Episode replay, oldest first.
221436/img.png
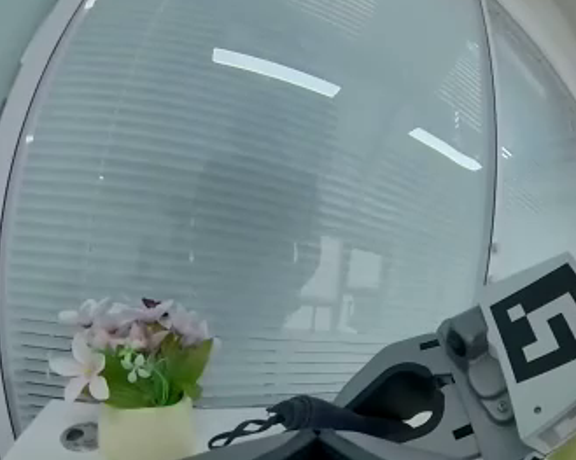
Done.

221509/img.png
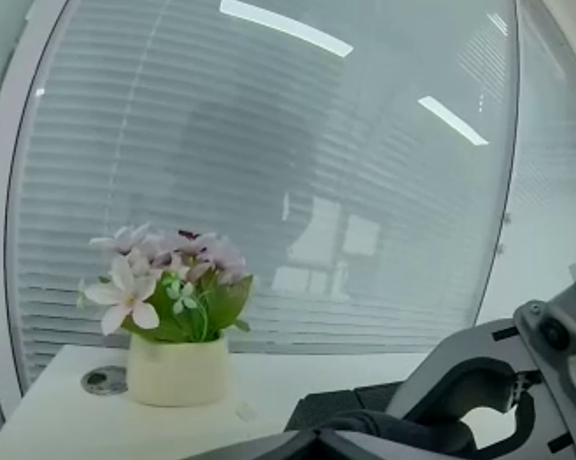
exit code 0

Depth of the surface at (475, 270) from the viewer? In this image, the depth of the surface at (475, 270) is roughly 63.0 centimetres.
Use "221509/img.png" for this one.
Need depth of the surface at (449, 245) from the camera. The estimated depth of the surface at (449, 245) from the camera is 58.9 centimetres.
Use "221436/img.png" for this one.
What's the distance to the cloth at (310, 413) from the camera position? The camera's distance to the cloth at (310, 413) comes out to 13.9 centimetres.
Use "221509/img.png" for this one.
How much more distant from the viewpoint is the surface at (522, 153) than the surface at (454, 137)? Compared with the surface at (454, 137), the surface at (522, 153) is farther from the lens by 9.7 centimetres.
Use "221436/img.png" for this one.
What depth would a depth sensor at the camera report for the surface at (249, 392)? Looking through the camera, the surface at (249, 392) is about 42.2 centimetres away.
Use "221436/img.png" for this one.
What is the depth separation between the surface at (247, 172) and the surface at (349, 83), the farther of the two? Depth-wise, the surface at (349, 83) exceeds the surface at (247, 172) by 7.9 centimetres.
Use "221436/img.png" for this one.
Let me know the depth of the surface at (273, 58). From the lens, the surface at (273, 58) is about 50.9 centimetres away.
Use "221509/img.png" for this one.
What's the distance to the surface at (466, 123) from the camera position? The estimated depth of the surface at (466, 123) from the camera is 58.9 centimetres.
